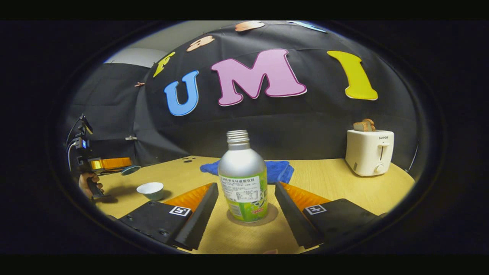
How wide should I open the fingers to get around the bottle?
Answer:
about 6.9 cm
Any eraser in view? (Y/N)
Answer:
N
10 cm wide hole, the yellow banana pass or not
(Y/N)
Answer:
I'd need a view that shows the yellow banana, and this one doesn't.
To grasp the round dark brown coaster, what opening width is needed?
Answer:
I can't tell, because I don't see any round dark brown coaster.
